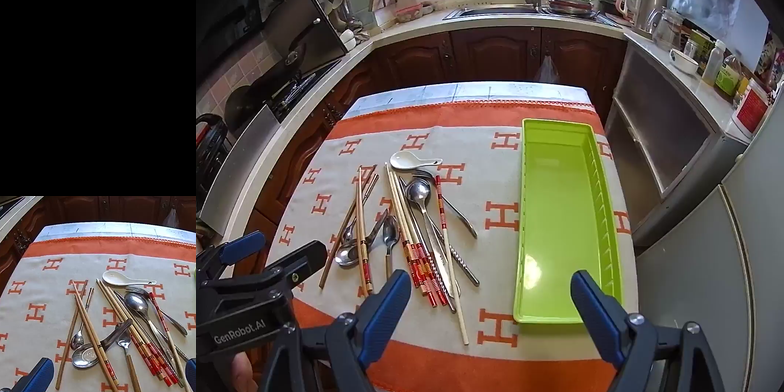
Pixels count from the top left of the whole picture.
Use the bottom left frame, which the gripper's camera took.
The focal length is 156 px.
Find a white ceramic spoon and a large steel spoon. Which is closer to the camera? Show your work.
White ceramic spoon: at (119, 279), depth ≈ 34.8 cm
Large steel spoon: at (139, 302), depth ≈ 31.4 cm
Compare the depths: 31.4 < 34.8
Closer: large steel spoon
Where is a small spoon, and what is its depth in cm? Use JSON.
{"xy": [125, 344], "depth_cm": 28.0}
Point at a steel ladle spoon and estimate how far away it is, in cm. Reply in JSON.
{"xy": [85, 358], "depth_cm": 26.5}
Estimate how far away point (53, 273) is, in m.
0.365
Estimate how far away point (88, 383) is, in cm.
24.6
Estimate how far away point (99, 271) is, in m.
0.369
